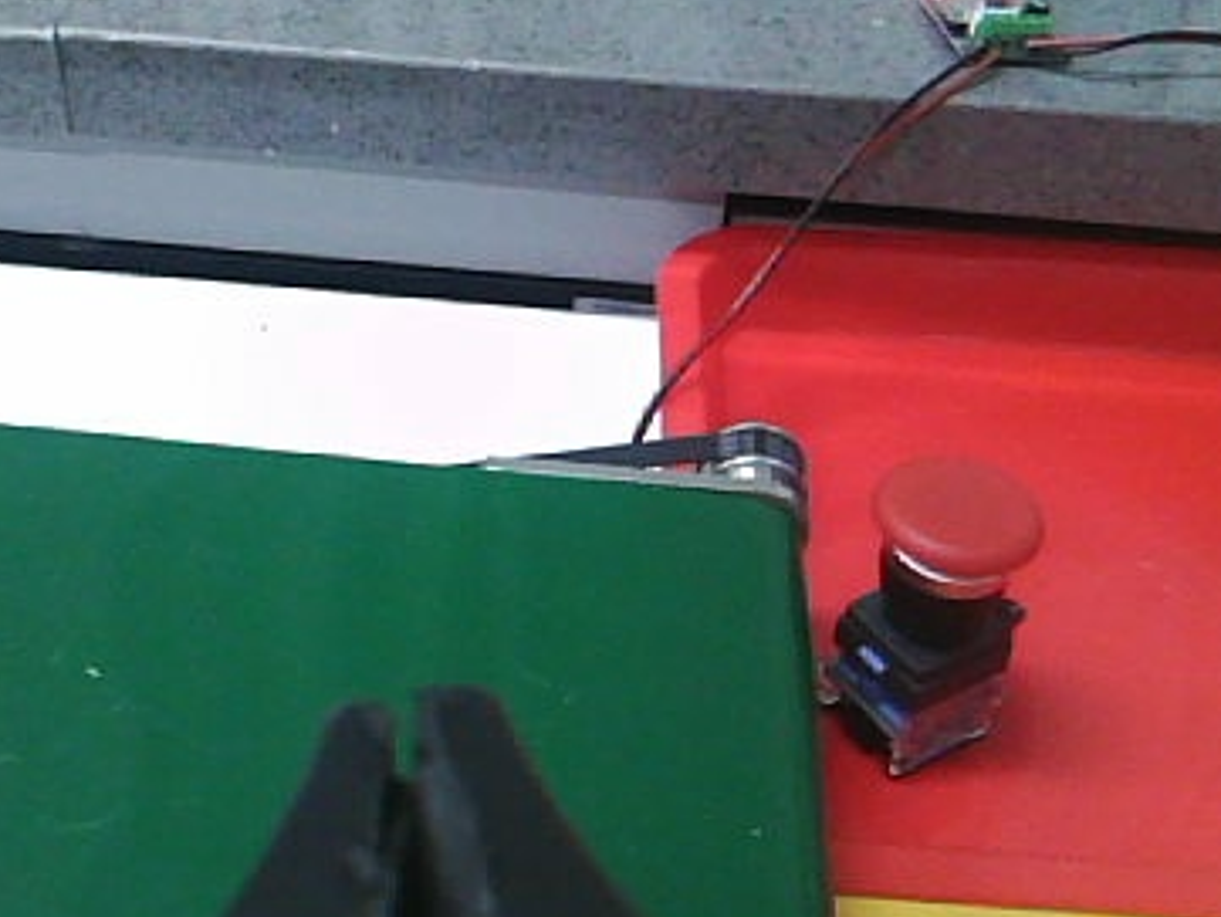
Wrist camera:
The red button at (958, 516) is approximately 0.036 metres in width.
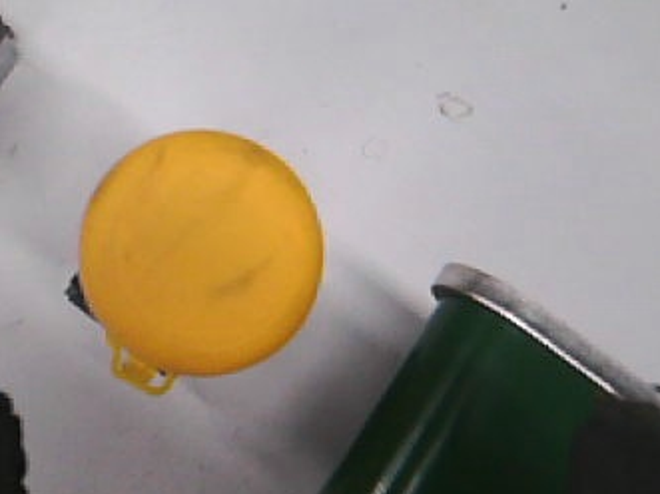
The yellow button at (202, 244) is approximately 0.038 metres in width.
